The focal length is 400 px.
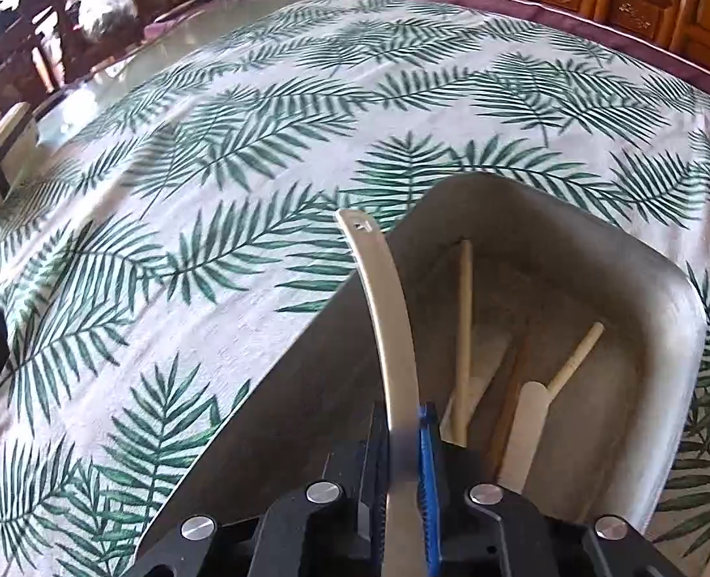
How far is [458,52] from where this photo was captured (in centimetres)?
35.2

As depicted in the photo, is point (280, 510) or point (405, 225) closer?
point (280, 510)

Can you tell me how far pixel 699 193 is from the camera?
20.9 centimetres

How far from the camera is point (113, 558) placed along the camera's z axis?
133mm

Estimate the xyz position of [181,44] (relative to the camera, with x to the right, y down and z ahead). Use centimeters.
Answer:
(-28.6, -38.9, 51.4)

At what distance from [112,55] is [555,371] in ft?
5.884

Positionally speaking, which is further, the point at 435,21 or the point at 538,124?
the point at 435,21

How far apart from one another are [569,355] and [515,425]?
0.152 ft

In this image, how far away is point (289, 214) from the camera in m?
0.236

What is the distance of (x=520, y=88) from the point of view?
0.988 feet

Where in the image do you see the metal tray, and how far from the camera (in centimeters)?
[687, 293], 11.4 centimeters

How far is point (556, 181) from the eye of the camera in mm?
228

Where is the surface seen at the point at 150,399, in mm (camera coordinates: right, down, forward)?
(-104, 53, 179)

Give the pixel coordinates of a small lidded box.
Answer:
[1, 156]

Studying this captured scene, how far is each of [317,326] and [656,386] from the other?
13.3 centimetres

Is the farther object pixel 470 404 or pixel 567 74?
pixel 567 74

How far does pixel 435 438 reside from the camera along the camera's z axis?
97mm

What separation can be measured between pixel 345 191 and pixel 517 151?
0.120 meters

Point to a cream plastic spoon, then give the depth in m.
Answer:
(387, 320), 0.116 m

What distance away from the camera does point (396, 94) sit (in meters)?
0.305
